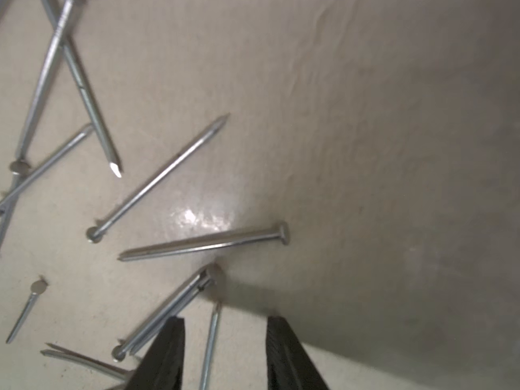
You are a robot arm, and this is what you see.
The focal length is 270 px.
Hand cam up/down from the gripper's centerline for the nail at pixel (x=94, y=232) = up
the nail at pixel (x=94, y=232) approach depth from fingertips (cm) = 3.2
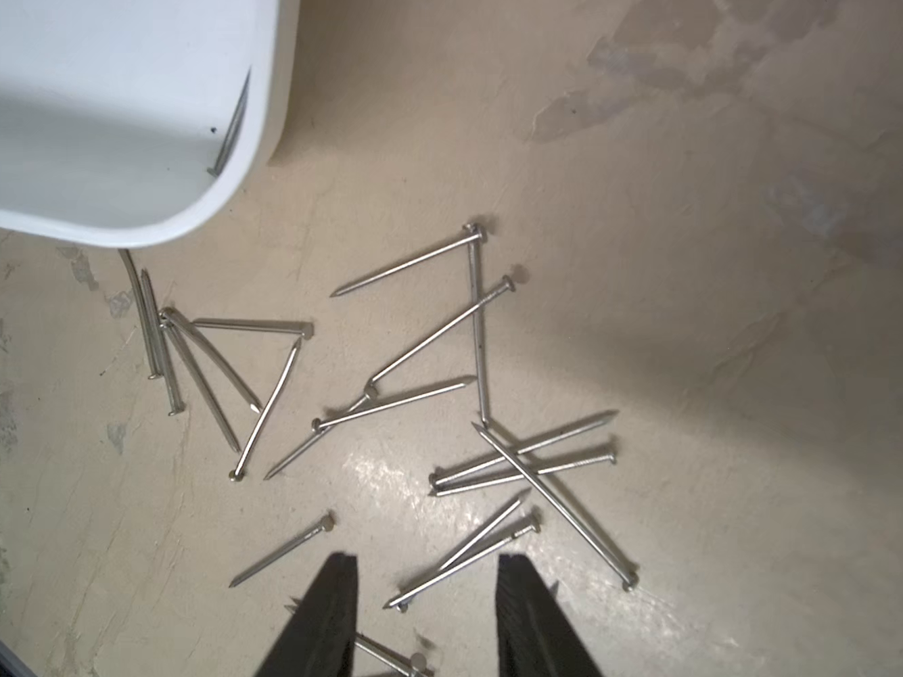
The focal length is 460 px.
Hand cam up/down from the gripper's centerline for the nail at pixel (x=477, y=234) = up
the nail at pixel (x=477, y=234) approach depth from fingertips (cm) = 10.9
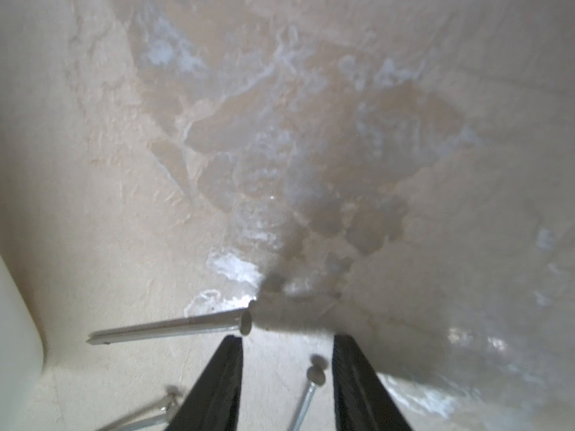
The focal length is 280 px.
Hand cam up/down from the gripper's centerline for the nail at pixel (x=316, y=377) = down
